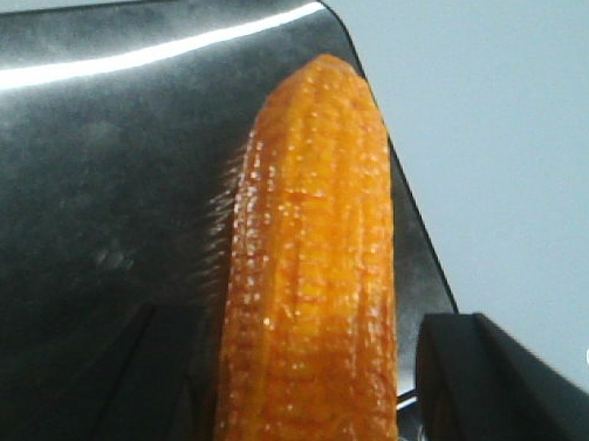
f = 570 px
1. Quick one: the spot at pixel 67,56 nearer the lens than the spot at pixel 394,387? Reply YES or NO.
NO.
2. So which is further, the spot at pixel 235,27 or the spot at pixel 42,374?
The spot at pixel 235,27.
3. Order the spot at pixel 546,242 and the spot at pixel 276,312 by distance to the camera: which is closest?
The spot at pixel 276,312.
4. Find the distance between the spot at pixel 136,270 and the camera.
0.156m.
5. What's the as-the-crow-flies distance from the spot at pixel 235,27 to the spot at pixel 276,312?
0.104m.
